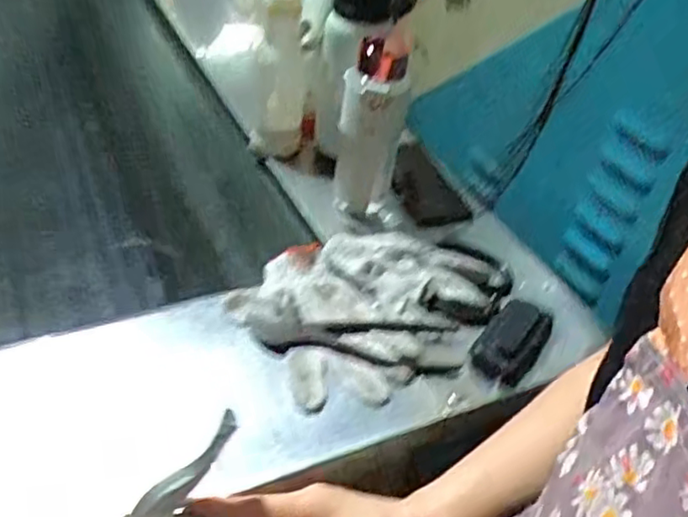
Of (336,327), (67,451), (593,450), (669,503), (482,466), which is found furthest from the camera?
(336,327)

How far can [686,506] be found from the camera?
229 mm

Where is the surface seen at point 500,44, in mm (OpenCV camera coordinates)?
(199, -271, 815)

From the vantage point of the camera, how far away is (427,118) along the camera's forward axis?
744 mm

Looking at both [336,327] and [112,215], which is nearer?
[336,327]

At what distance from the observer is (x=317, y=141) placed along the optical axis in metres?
0.85

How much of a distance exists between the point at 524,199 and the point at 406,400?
13.96 inches

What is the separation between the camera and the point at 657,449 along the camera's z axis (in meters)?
0.25

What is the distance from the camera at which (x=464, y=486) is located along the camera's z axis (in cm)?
43.7

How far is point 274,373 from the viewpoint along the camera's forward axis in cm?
56.2

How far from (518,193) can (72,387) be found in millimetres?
552

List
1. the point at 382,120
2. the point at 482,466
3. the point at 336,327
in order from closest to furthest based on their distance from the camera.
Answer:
1. the point at 482,466
2. the point at 336,327
3. the point at 382,120

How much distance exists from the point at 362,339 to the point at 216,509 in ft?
0.77

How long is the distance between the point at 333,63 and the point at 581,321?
0.42 m

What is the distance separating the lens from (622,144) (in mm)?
715

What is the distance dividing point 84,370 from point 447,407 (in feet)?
1.04

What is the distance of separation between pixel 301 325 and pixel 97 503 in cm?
22.3

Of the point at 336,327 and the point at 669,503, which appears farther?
the point at 336,327

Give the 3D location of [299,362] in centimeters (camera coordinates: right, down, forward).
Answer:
(-4.0, 9.2, 56.9)

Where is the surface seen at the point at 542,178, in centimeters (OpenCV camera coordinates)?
(23.9, -9.6, 77.5)

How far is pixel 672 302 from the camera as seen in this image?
0.26m

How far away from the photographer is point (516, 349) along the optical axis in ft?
1.97
